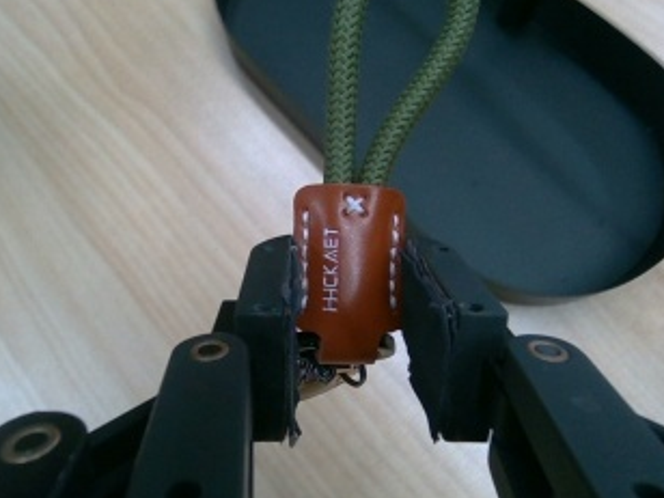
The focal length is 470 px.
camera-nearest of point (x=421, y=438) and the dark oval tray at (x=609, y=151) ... point (x=421, y=438)
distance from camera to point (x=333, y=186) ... 0.10 metres
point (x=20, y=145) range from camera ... 0.27 metres
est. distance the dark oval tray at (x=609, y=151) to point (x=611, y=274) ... 0.07 metres
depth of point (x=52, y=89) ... 0.28 metres
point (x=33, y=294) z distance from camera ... 0.24 metres
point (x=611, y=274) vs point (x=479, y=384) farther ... point (x=611, y=274)
